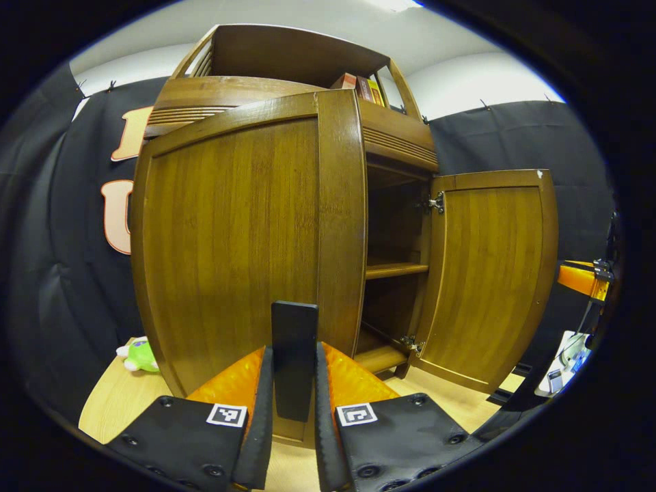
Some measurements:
The surface at (465, 285): how much farther than the surface at (216, 186), in cm? A rough figure will do. Number only. 20
camera distance: the surface at (130, 351) less than the surface at (201, 335)? True or false? false
What depth would a depth sensor at the camera report for the surface at (406, 229), in cm? A rough figure will do. Number only. 52
The surface at (283, 128) — depth, in cm? A rough figure will do. Number only. 17
